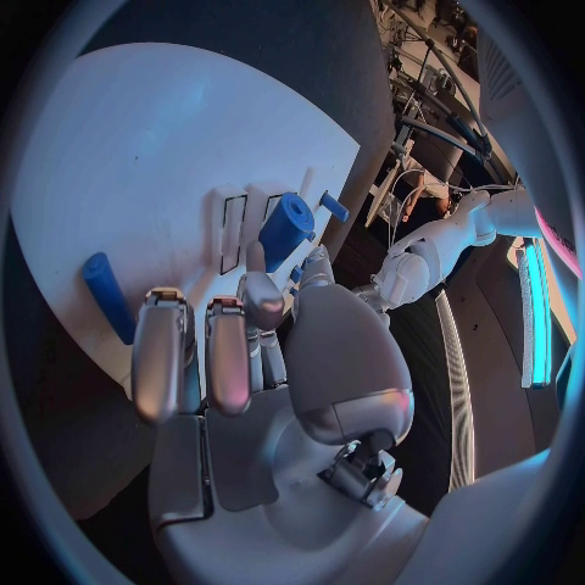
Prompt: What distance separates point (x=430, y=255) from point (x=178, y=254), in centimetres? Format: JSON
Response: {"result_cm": 39.8}

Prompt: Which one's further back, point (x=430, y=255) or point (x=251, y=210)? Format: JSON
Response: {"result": "point (x=430, y=255)"}

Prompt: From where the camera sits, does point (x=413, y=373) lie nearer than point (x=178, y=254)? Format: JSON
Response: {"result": false}

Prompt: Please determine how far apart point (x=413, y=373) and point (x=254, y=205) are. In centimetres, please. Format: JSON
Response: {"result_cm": 172.8}

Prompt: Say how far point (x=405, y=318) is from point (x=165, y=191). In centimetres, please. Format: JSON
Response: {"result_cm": 204.5}

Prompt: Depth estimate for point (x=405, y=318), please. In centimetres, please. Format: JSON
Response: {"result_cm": 155.0}

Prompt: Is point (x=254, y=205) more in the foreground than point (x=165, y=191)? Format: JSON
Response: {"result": false}

